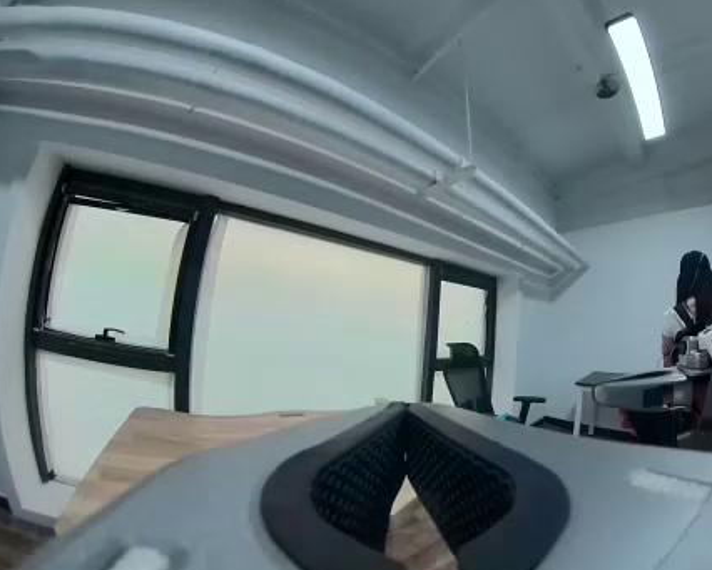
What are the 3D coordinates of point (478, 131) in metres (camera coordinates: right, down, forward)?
(1.098, -1.453, 1.949)

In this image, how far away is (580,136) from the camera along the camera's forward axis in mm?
1786

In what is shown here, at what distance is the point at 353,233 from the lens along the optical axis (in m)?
1.694

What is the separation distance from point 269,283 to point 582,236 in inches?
135.03

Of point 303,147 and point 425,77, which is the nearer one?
point 303,147

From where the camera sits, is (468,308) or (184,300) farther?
(468,308)

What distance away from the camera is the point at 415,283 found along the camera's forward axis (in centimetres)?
203.1

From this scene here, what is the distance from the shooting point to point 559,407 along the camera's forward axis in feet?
7.340

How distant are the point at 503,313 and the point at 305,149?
7.550 feet

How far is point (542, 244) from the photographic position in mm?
1897

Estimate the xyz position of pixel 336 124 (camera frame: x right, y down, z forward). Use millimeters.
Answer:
(-103, -707, 1015)

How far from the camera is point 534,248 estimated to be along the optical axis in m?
2.010

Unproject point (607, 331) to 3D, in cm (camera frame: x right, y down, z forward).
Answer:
(274.4, 53.7, 194.2)

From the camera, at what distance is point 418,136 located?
3.225ft

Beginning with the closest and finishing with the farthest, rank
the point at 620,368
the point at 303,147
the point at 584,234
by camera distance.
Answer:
the point at 303,147 → the point at 620,368 → the point at 584,234

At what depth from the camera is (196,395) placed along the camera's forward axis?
128.1 cm

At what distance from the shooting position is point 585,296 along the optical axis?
7.287ft

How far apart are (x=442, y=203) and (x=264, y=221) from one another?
1.132 m

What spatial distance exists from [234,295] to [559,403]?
11.391 feet

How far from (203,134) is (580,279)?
3.705 meters

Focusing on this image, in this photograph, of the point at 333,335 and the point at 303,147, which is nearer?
the point at 303,147

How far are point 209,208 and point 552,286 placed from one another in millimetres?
3552

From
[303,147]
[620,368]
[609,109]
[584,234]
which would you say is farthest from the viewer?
[584,234]
